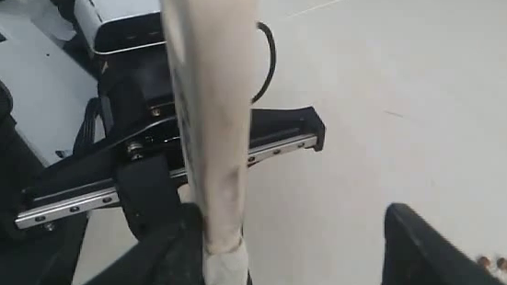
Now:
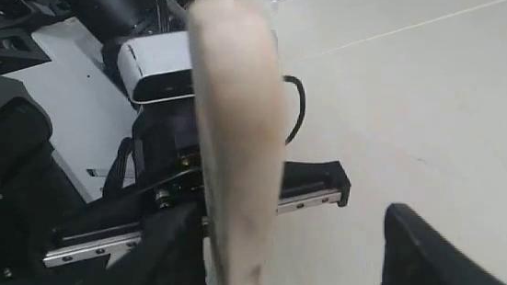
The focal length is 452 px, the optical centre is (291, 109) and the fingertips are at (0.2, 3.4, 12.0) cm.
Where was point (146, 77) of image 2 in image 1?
[106, 24]
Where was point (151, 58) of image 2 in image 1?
[110, 3]
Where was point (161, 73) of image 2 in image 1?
[122, 18]
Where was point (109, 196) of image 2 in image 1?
[80, 152]
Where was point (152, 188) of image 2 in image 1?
[123, 142]
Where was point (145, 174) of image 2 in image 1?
[115, 129]
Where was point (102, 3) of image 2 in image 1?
out of view
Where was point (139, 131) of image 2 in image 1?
[105, 87]
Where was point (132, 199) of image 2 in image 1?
[103, 154]
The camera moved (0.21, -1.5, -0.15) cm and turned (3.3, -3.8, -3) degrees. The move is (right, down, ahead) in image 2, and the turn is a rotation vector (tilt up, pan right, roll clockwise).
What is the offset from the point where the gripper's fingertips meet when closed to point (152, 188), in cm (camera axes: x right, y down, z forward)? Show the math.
In image 1: (123, 142)
Lens distortion: small
Corrected for the turn = (123, 142) rotated by (-3.3, 3.8, 3) degrees = (153, 159)
Shift in y = 159 − 188 = -29 px
Pixels from centre = 159 − 109 = 50 px
Depth = (focal length × move down − pixels from centre × move ahead) ÷ shift = (452 × (-1.5) − 50 × (-0.15)) ÷ (-29) = (-678 − (-7.5)) ÷ (-29) = -670.5 ÷ (-29) = 23.1 cm
Right of the camera = (x − centre x) × depth ÷ focal length = (152 − 291) × 23.1 ÷ 452 = -7.1 cm
Down from the camera = (y − centre y) × depth ÷ focal length = (188 − 109) × 23.1 ÷ 452 = 4.0 cm
Offset = (right, down, depth) − fingertips = (-7.1, 4.0, 23.1) − (0.2, 3.4, 12.0) = (-7.3, 0.6, 11.1) cm
Between the fingers? no
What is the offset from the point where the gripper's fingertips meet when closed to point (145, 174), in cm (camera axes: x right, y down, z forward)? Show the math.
In image 1: (115, 129)
Lens distortion: small
Corrected for the turn = (115, 129) rotated by (-3.3, 3.8, 3) degrees = (147, 146)
Shift in y = 146 − 174 = -28 px
Pixels from centre = 146 − 109 = 37 px
Depth = (focal length × move down − pixels from centre × move ahead) ÷ shift = (452 × (-1.5) − 37 × (-0.15)) ÷ (-28) = (-678 − (-5.55)) ÷ (-28) = -672.45 ÷ (-28) = 24.0 cm
Right of the camera = (x − centre x) × depth ÷ focal length = (145 − 291) × 24.0 ÷ 452 = -7.8 cm
Down from the camera = (y − centre y) × depth ÷ focal length = (174 − 109) × 24.0 ÷ 452 = 3.5 cm
Offset = (right, down, depth) − fingertips = (-7.8, 3.5, 24.0) − (0.2, 3.4, 12.0) = (-8.0, 0.1, 12.0) cm
Between the fingers? no
